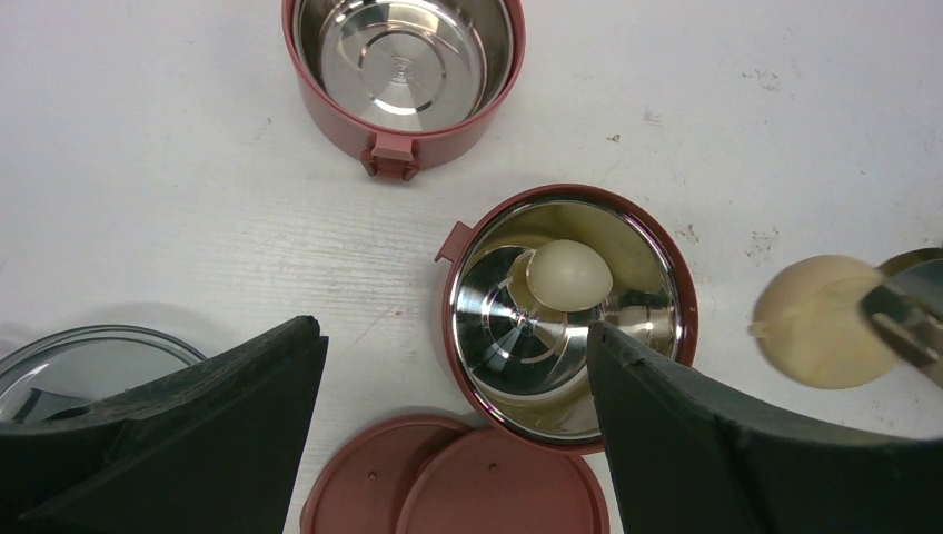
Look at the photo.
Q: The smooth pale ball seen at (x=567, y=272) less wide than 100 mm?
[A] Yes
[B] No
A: [A]
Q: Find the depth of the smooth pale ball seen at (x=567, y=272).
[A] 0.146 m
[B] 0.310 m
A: [B]
